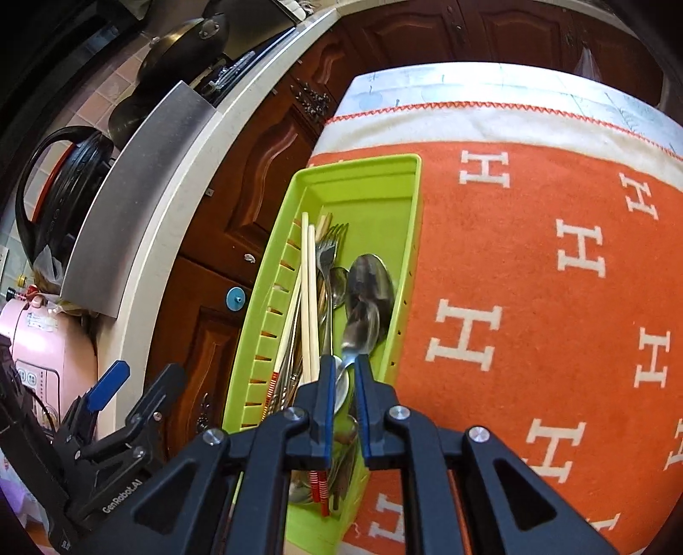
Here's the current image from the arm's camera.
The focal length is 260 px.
line length the spot at pixel <402, 360> to the lime green utensil tray at <376, 170> (inches): 5.8
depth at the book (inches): Book not found
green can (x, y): Not in this picture
